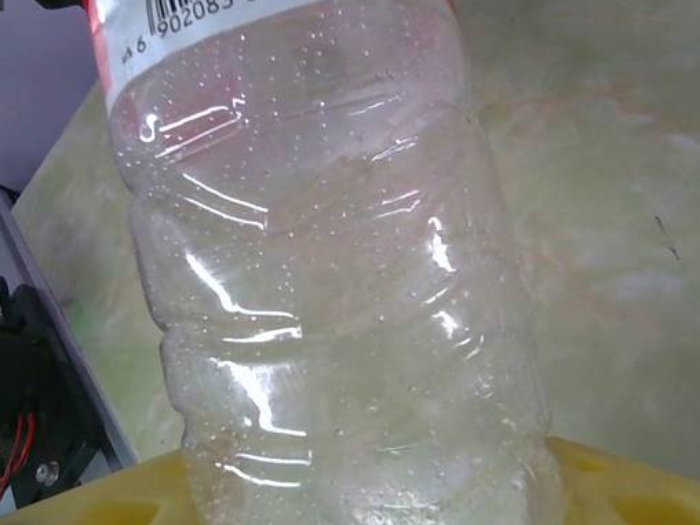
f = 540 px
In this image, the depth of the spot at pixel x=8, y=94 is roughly 0.570 meters.
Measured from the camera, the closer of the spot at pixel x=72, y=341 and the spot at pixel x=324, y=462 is the spot at pixel x=324, y=462.
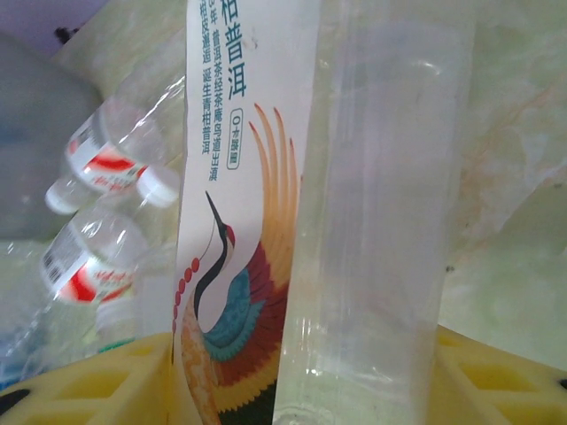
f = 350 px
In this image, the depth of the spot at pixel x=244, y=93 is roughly 0.071 meters.
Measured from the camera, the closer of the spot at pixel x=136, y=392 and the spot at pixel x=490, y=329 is the spot at pixel x=136, y=392.
